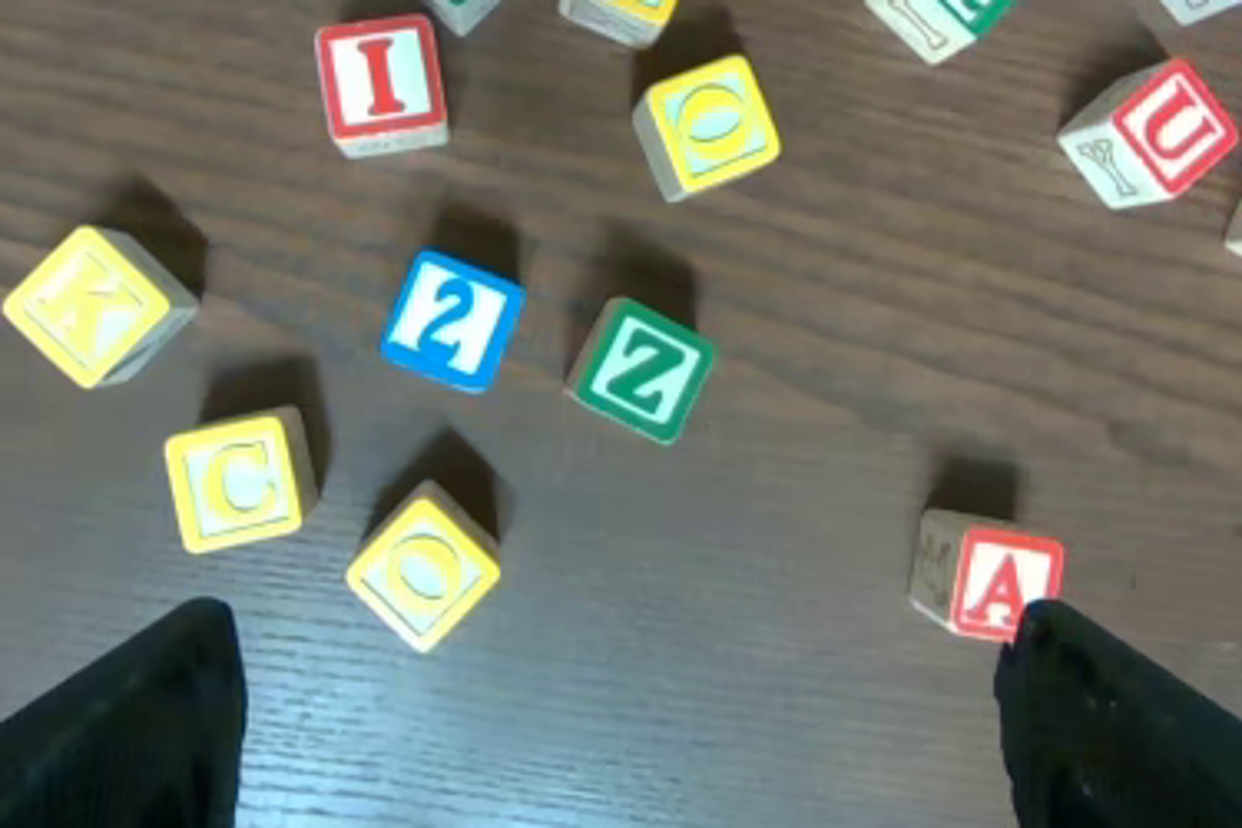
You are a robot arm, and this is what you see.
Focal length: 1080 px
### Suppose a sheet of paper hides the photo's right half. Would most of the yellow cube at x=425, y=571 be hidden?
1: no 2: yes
1

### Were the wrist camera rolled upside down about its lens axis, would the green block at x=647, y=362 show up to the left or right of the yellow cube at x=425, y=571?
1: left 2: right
1

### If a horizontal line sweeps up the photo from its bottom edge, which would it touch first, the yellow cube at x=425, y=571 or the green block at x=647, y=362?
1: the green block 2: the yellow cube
2

